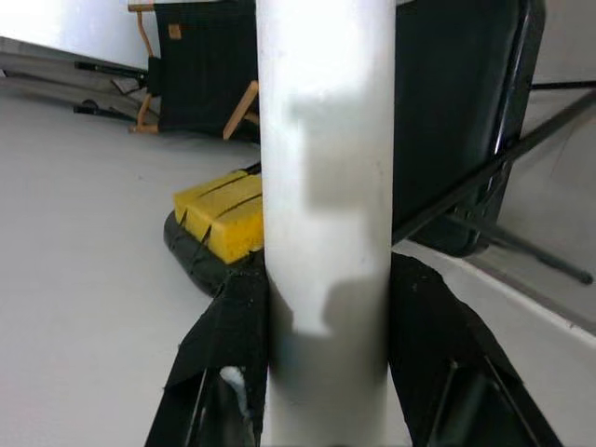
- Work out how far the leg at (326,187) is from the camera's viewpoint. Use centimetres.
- It's 7.4 centimetres away.
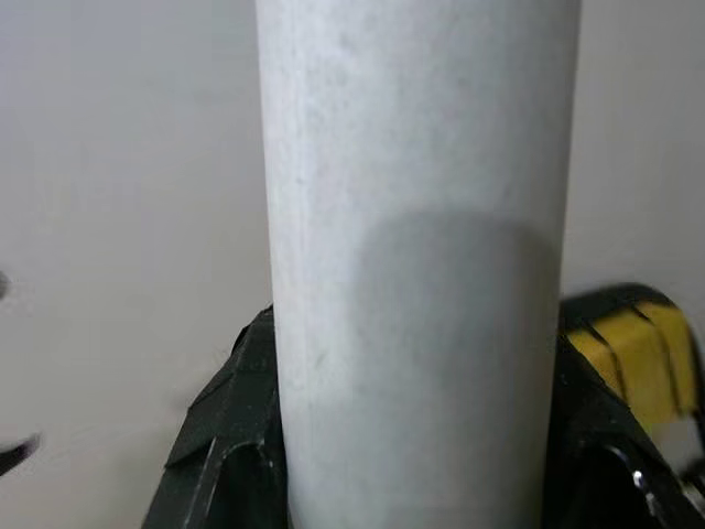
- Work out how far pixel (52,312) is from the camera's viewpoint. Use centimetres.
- It's 35.5 centimetres away.
